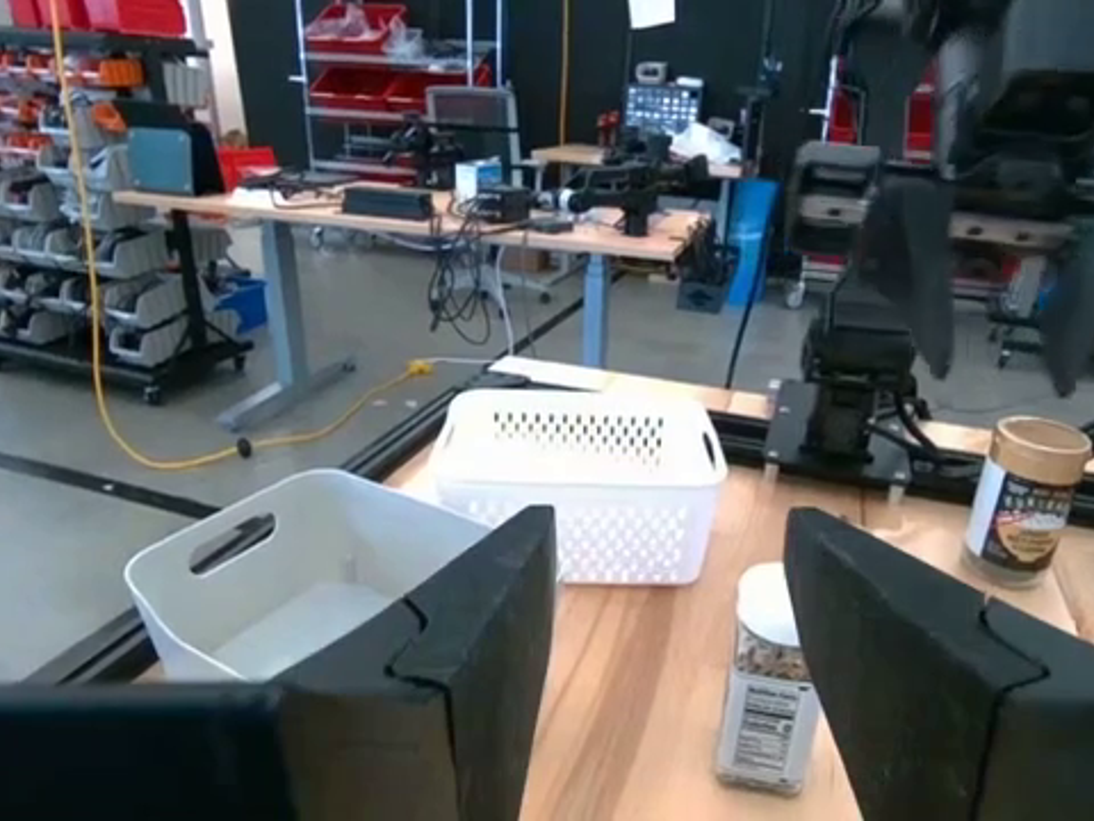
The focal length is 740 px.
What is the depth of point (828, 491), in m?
0.639
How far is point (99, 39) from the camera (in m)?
2.305
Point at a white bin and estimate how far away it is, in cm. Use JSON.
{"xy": [240, 619], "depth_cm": 43.1}
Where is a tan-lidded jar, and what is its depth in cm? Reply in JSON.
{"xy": [1040, 454], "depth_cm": 49.3}
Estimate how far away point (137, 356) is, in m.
2.685
